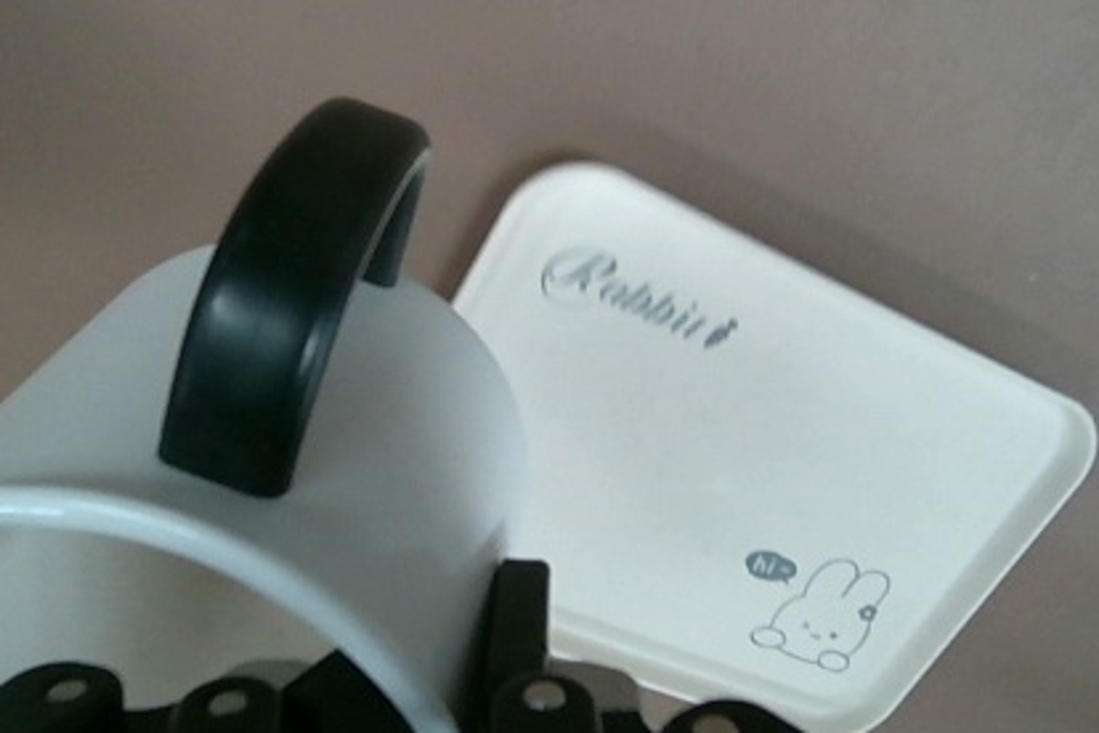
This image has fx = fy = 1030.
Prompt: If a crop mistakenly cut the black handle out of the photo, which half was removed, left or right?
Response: left

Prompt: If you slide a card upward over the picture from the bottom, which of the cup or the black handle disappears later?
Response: the black handle

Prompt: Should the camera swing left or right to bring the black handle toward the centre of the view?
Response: left

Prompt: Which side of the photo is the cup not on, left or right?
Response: right

